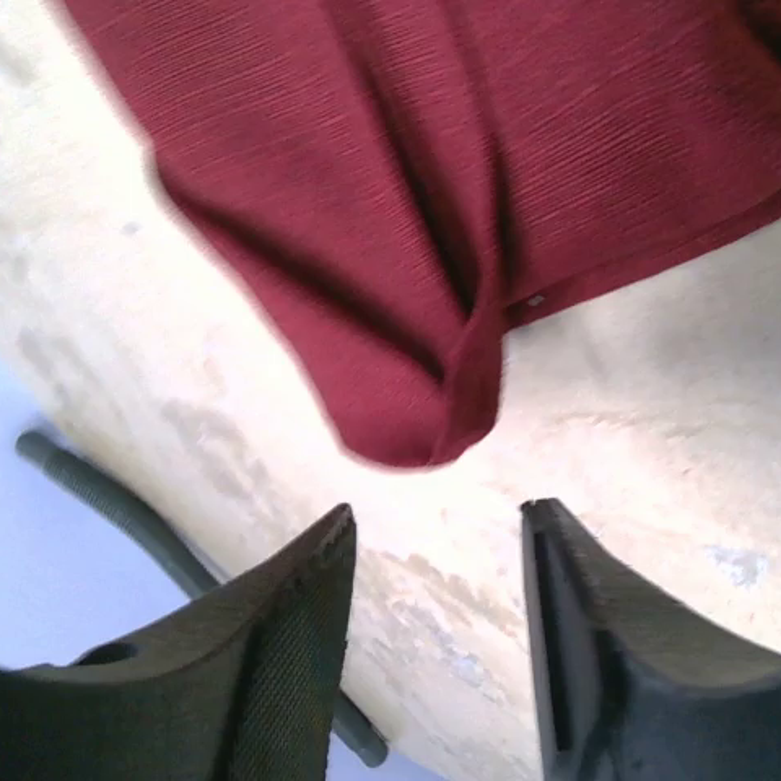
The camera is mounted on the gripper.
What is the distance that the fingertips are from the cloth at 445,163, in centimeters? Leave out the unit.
7.2
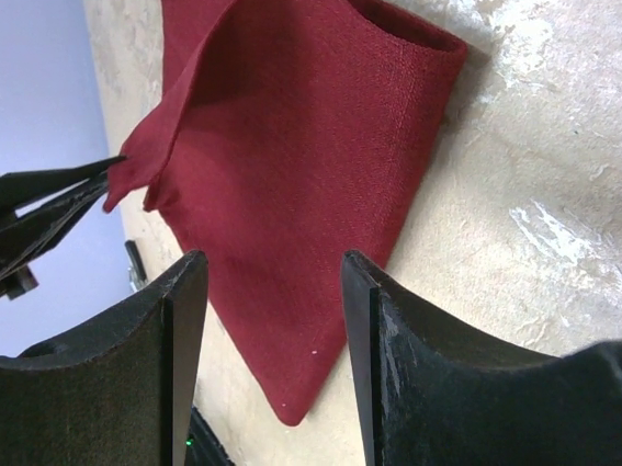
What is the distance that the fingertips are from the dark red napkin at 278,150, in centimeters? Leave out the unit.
11.8
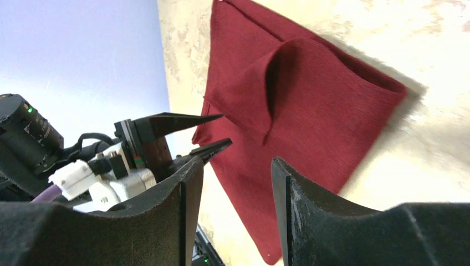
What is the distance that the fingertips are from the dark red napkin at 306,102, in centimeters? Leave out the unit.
9.3
